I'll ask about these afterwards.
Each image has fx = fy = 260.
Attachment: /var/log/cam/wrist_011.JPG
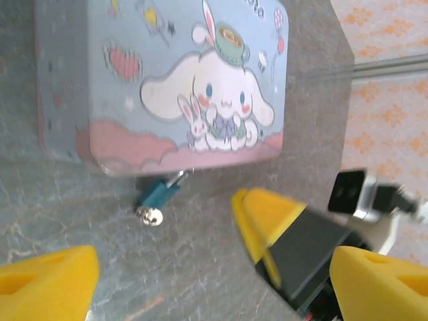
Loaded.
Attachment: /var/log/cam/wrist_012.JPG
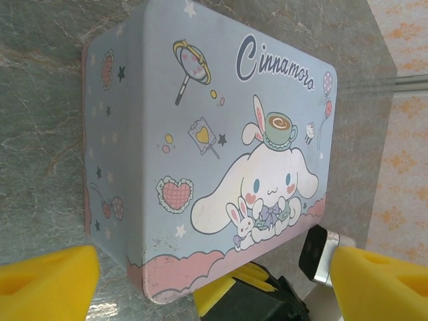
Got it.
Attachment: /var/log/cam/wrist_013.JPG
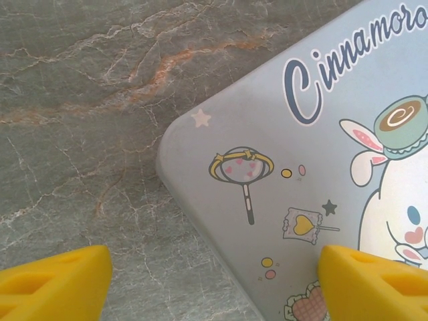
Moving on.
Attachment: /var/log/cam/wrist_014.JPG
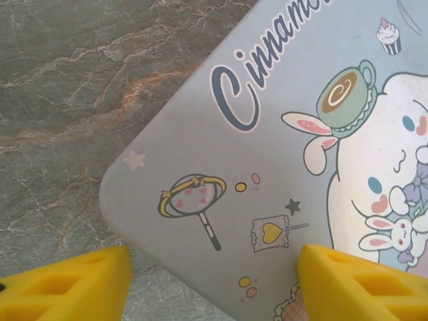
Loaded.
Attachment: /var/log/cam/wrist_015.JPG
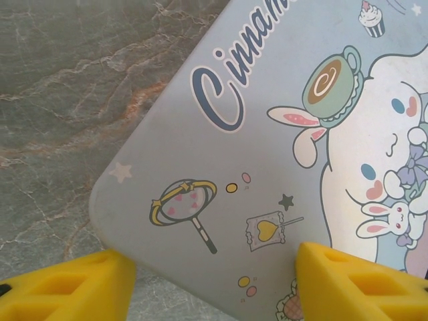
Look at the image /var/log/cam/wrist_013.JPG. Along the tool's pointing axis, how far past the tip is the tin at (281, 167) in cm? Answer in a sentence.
The fingertips would come level with the tin at (281, 167) after a forward move of 1.1 cm.
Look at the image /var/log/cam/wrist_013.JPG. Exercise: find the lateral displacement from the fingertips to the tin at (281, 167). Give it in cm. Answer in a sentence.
Measured left/right from the fingertips, the tin at (281, 167) sits 2.3 cm to the right.
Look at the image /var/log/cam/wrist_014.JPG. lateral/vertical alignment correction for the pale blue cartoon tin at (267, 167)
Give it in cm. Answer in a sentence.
The gripper is lined up with the pale blue cartoon tin at (267, 167) once it moves 1.8 cm to the right and 3.0 cm up.
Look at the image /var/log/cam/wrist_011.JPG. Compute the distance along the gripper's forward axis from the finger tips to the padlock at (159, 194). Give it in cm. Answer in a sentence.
Moving straight along its axis, the tool tip reaches the level of the padlock at (159, 194) after 9.8 cm.
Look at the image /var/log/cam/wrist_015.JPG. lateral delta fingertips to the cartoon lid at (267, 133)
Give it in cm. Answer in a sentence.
Measured left/right from the fingertips, the cartoon lid at (267, 133) sits 1.8 cm to the right.
